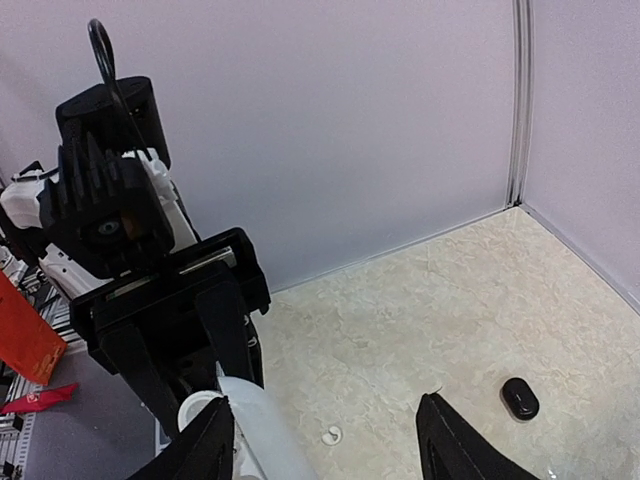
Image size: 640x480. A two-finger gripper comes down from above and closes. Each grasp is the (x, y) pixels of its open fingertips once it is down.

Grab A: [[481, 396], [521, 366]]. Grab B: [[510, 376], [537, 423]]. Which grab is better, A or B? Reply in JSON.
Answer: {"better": "B", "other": "slips"}

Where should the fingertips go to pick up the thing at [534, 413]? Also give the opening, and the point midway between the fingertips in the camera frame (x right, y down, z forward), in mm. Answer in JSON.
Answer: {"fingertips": [[504, 377], [535, 425]], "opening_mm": 88, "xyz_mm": [271, 222, 377]}

